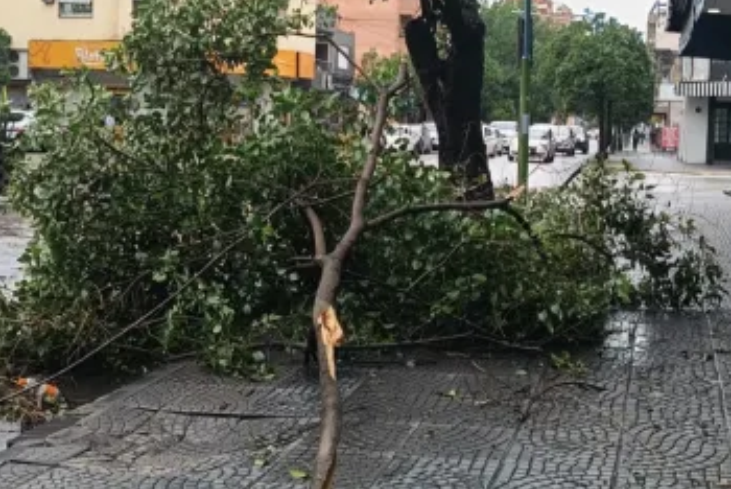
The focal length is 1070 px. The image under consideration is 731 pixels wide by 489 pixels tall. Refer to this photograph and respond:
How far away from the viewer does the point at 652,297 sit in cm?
856

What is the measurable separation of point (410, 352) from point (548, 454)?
215 centimetres

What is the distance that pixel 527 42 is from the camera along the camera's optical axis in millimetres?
20687

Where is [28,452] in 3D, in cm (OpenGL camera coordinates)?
(-160, -98, -511)

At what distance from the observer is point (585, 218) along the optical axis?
8455mm

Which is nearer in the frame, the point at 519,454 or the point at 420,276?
the point at 519,454

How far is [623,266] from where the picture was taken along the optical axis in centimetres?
859

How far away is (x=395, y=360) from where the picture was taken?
6.94 metres

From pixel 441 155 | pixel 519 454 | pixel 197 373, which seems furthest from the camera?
pixel 441 155

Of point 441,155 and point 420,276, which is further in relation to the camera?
point 441,155

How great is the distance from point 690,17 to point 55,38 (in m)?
29.2

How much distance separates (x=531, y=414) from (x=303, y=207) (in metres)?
2.11

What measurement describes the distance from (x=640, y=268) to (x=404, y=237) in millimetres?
2874

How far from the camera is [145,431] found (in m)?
5.46

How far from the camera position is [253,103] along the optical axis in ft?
25.4

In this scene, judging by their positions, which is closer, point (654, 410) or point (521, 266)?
point (654, 410)

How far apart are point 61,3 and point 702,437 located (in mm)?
40439

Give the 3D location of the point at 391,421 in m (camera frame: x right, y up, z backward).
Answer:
(0.13, -0.91, -5.62)

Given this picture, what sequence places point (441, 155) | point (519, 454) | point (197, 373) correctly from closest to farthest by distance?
point (519, 454)
point (197, 373)
point (441, 155)

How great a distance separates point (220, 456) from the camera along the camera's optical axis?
199 inches

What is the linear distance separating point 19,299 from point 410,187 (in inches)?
109

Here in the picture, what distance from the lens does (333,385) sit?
4.53 metres

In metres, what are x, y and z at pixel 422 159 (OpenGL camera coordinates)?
(0.42, 0.62, -7.77)
